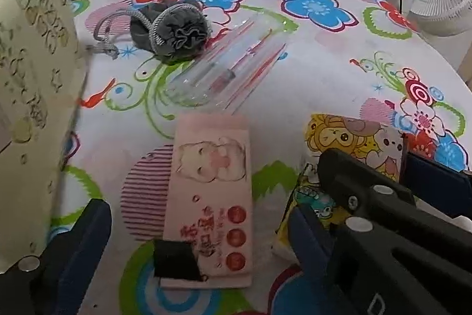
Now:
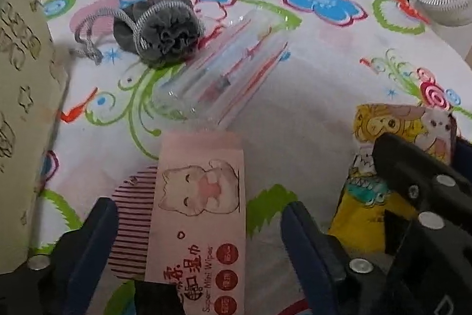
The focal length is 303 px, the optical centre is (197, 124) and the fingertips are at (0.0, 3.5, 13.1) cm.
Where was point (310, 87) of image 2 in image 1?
[306, 82]
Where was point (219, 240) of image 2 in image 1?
[229, 202]
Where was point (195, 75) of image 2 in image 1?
[204, 68]
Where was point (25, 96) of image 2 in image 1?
[56, 78]
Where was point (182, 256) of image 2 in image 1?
[197, 217]
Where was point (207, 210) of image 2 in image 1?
[218, 178]
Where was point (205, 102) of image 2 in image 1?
[214, 91]
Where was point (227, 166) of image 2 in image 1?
[235, 143]
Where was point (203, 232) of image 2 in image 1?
[215, 196]
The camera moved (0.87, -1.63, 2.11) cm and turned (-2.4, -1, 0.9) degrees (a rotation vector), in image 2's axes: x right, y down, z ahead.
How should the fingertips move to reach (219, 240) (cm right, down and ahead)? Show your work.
Match in image 1: (229, 202)
Lens distortion: small
Without the rotation = (229, 202) rotated by (2.4, 1, -0.9) degrees = (235, 188)
Shift in y = 188 - 240 = -52 px
Pixels from centre = 188 - 124 = 64 px
Depth = (focal length * move down - pixels from centre * move ahead) / shift = (303 * (-1.63) - 64 * 2.11) / (-52) = (-493.89 - 135.04) / (-52) = -628.93 / (-52) = 12.1 cm
Right of the camera: about 0.9 cm
Down from the camera: about 4.9 cm
From the fingertips = (right, down, depth) - fingertips = (0.9, 4.9, 12.1) - (0.0, 3.5, 13.1) = (0.9, 1.4, -1.0) cm
Would the fingertips close on that exact spot? maybe
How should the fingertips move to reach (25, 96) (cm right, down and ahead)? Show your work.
Match in image 1: (56, 78)
Lens distortion: too large to triangulate
Estimated depth: about 12.8 cm
Right of the camera: about -8.3 cm
Down from the camera: about -1.4 cm
From the fingertips = (right, down, depth) - fingertips = (-8.3, -1.4, 12.8) - (0.0, 3.5, 13.1) = (-8.3, -4.9, -0.3) cm
Would the fingertips close on that exact spot? no
